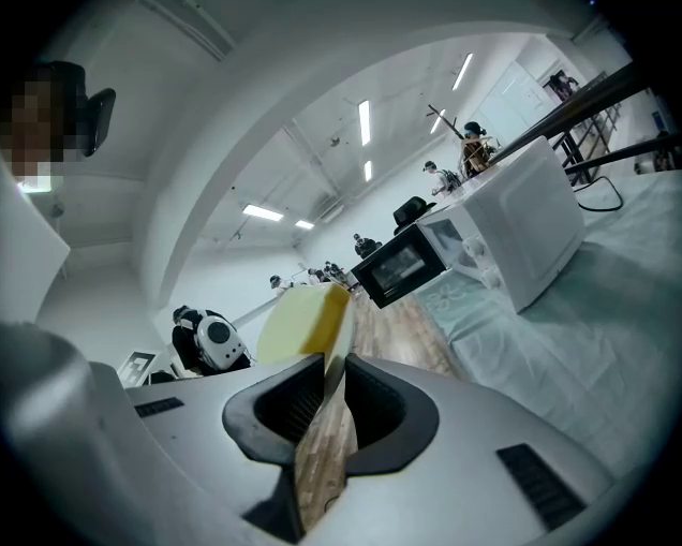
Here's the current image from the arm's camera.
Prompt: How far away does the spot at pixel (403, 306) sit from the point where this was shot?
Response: 7.6 ft.

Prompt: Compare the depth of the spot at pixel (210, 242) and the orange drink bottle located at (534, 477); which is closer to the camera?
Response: Not found.

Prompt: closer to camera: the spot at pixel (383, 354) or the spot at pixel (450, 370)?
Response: The spot at pixel (450, 370).

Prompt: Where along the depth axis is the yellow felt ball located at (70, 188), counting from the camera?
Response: Yellow felt ball not visible.

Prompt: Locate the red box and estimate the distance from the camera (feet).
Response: Not in frame.

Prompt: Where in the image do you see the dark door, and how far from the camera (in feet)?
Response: (404, 267), 2.2 ft

